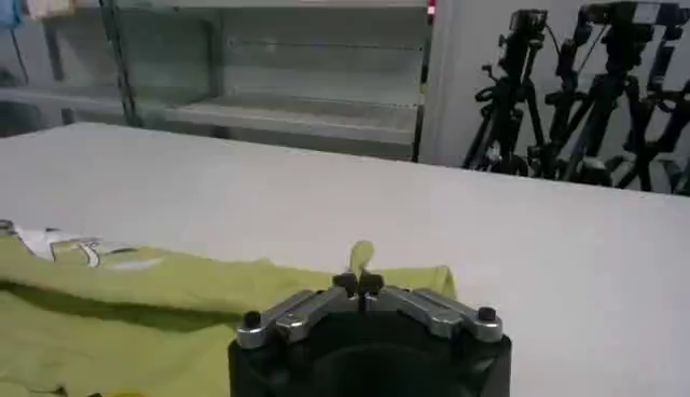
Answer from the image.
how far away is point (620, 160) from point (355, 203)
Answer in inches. Looks like 42.5 inches.
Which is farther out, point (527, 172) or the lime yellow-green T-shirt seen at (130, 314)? Point (527, 172) is deeper.
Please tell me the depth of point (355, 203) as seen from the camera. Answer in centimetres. The depth is 46.8 centimetres.
